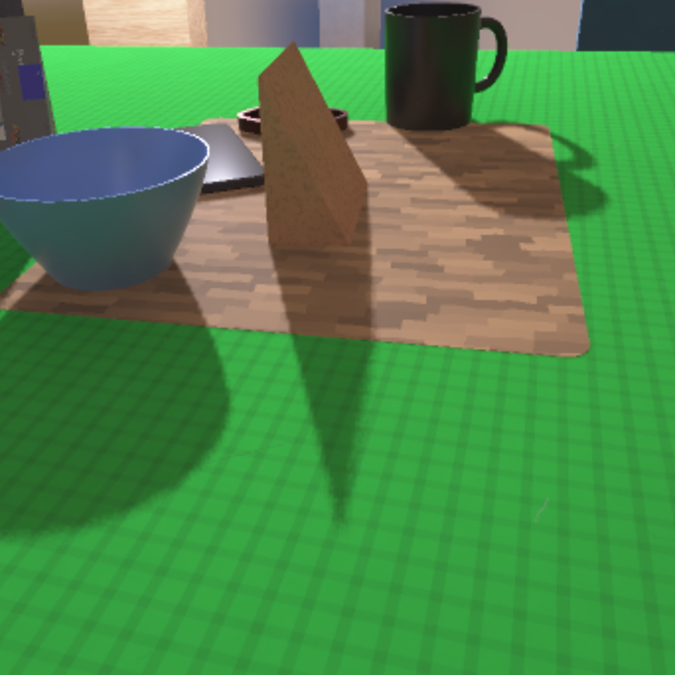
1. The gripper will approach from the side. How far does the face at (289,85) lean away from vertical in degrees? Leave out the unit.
27
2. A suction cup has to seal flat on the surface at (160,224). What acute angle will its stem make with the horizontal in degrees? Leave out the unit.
24
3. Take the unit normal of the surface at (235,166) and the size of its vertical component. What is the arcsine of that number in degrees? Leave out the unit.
90
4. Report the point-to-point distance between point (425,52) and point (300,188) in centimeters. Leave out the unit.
25.2
